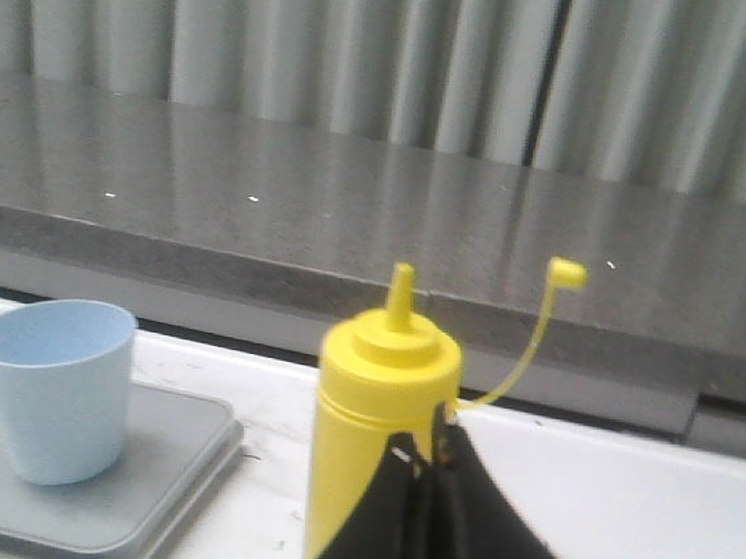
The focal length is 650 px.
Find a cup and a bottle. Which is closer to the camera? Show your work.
Cup: pixel (61, 386), depth ≈ 31.8 cm
Bottle: pixel (361, 437), depth ≈ 28.6 cm
Compare the depths: 28.6 < 31.8
Closer to the camera: bottle
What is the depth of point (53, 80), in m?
1.215
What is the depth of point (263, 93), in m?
1.124
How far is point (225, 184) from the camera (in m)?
0.737
